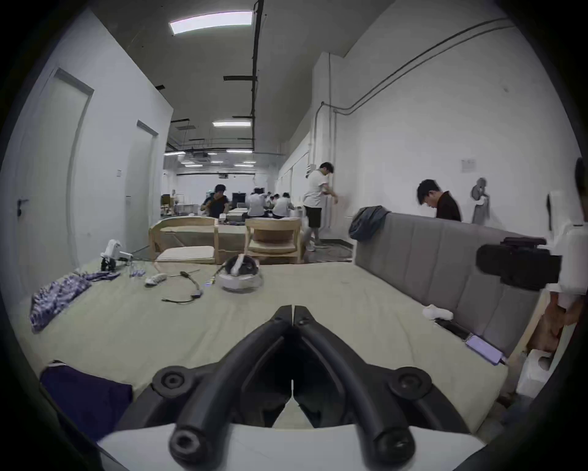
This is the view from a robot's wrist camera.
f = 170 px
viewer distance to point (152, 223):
9.3 ft
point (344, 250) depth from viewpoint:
11.7 ft
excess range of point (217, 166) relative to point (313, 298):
19.1 ft
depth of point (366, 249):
3.4 ft
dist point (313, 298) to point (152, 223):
12.2 ft
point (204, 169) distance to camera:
21.2 ft
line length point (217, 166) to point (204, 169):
2.0 ft
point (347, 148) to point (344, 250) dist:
7.8 ft
